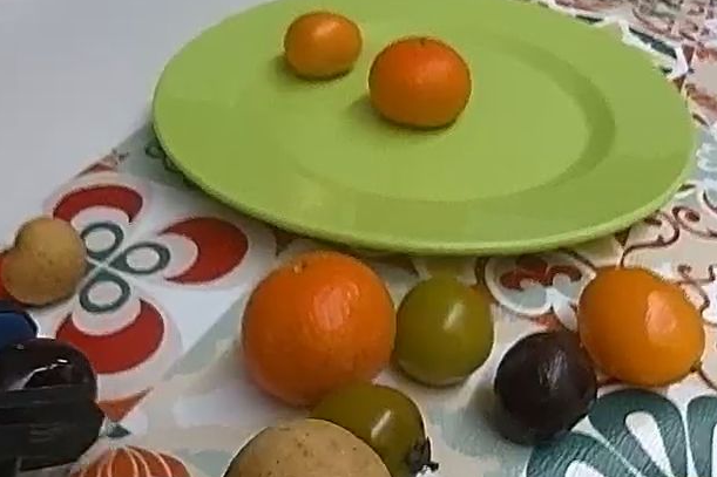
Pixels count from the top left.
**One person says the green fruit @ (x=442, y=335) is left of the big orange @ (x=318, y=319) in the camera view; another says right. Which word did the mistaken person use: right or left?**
left

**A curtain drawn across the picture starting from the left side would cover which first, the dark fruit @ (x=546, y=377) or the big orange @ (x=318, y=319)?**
the big orange

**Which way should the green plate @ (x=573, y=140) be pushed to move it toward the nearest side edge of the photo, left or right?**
right

